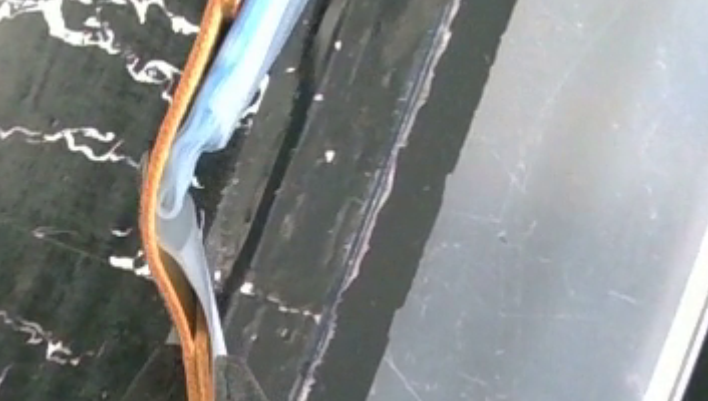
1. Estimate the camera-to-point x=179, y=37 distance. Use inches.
13.8in
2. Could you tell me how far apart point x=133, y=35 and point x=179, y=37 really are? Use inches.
0.9in
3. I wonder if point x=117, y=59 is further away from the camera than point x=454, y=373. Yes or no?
no
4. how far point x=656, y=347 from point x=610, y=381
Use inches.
3.1in
